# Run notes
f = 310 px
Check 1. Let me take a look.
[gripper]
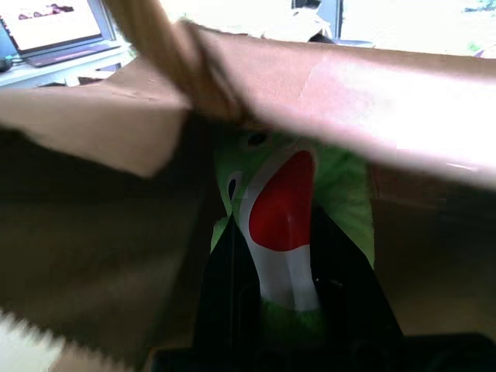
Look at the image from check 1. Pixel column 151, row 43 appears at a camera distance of 10.0 cm.
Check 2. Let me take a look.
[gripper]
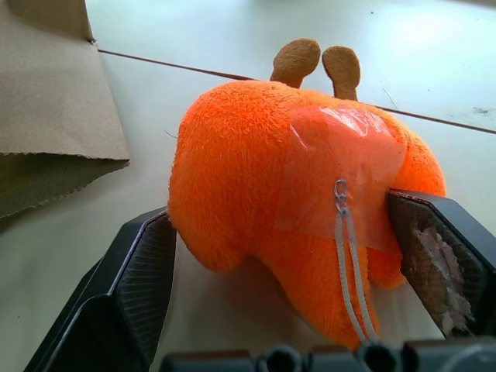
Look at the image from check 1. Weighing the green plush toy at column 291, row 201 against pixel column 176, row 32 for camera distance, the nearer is the green plush toy at column 291, row 201.
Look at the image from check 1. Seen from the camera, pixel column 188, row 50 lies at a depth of 10.8 cm.
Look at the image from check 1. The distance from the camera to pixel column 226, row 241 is 7.2 cm.
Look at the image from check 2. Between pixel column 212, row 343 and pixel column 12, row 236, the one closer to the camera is pixel column 212, row 343.
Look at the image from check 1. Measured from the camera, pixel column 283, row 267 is 6.7 cm away.
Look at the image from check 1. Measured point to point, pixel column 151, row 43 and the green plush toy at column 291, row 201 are 7.2 cm apart.
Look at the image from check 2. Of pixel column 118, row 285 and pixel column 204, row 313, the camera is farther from pixel column 204, row 313.
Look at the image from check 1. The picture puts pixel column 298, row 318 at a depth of 6.5 cm.
